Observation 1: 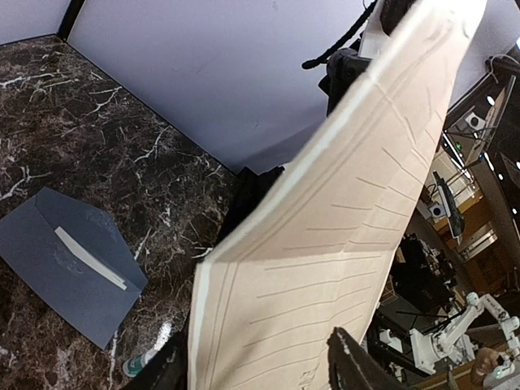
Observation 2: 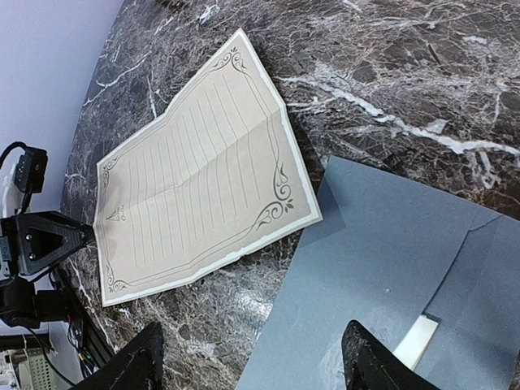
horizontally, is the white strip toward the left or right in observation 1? left
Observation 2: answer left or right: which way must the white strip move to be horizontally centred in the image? left
